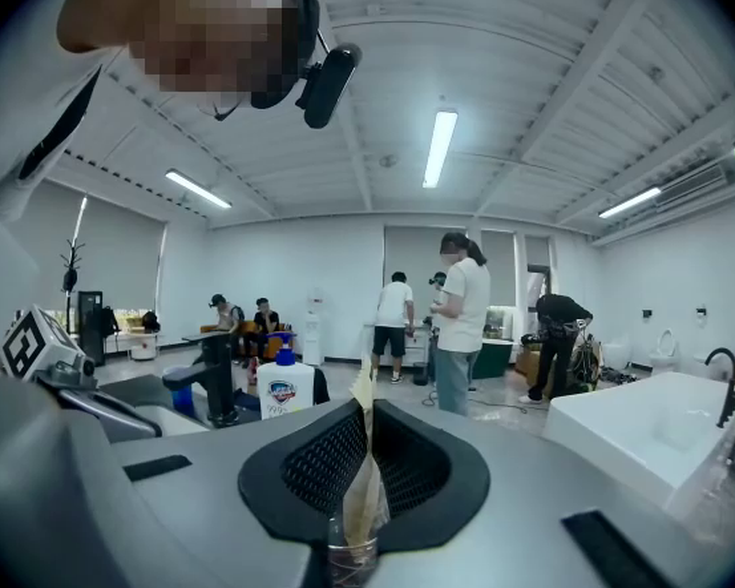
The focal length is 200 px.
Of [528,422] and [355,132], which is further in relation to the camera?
[355,132]

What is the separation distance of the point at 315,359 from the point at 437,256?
9.103 ft

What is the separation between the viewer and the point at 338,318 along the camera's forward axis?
11.449 feet

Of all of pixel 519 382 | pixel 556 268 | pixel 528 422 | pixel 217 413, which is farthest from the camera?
pixel 556 268

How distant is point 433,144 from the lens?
5.270 feet

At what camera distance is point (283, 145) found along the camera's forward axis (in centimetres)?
203.0

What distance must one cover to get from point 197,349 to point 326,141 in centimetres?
435.8

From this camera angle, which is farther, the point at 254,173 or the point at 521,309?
the point at 521,309

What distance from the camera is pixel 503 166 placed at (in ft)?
6.875

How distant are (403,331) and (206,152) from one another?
11.381ft

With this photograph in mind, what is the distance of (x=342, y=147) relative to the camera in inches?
82.80

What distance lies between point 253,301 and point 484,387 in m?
4.174

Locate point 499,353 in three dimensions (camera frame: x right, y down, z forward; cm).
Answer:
(191.7, 85.4, 254.5)

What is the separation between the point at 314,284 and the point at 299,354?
1327 mm

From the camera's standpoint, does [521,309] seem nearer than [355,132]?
No

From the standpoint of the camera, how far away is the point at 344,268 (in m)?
3.536

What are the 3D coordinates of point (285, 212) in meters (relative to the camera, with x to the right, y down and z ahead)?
(-1.559, -1.553, 3.535)

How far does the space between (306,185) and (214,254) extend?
8.891 feet

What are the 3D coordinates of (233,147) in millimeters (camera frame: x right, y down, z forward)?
(-1649, -1814, 1910)

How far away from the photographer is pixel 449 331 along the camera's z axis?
1.140m

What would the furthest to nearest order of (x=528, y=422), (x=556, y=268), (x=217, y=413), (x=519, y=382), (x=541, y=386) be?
(x=556, y=268), (x=519, y=382), (x=541, y=386), (x=528, y=422), (x=217, y=413)

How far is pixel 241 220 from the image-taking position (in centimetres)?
366.0

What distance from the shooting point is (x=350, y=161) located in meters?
2.380
